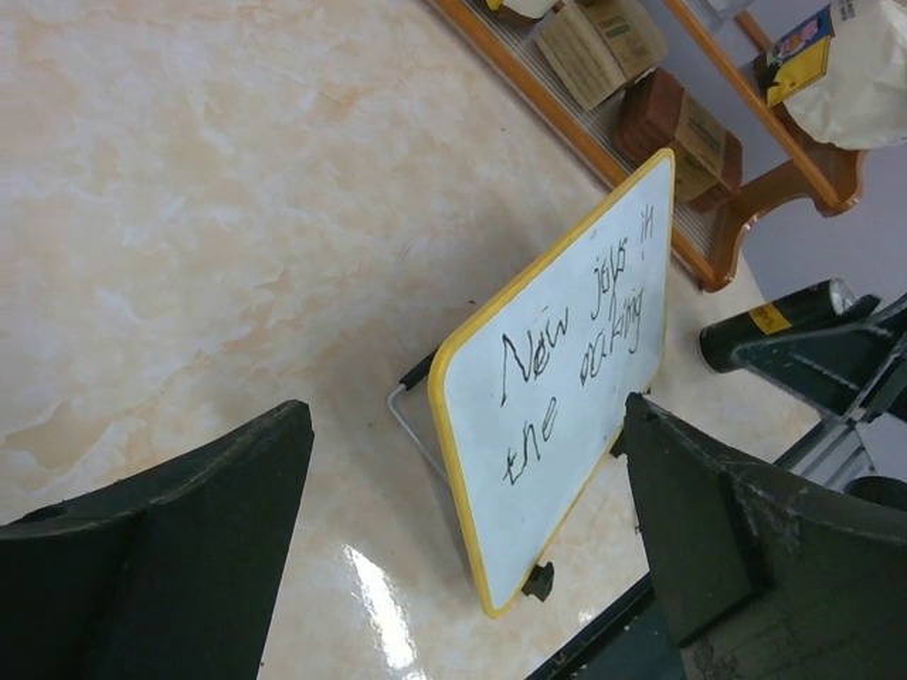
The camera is 33.6 cm above the table.
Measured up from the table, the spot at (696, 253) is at 2.4 cm.
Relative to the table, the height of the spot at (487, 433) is 11.0 cm.
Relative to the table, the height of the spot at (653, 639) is 0.0 cm.
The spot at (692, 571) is 26.6 cm above the table.
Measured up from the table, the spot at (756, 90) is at 15.7 cm.
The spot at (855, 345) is 19.8 cm above the table.
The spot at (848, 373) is 19.0 cm above the table.
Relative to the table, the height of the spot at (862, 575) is 30.4 cm.
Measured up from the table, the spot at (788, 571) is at 29.2 cm.
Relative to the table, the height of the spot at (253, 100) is 0.0 cm.
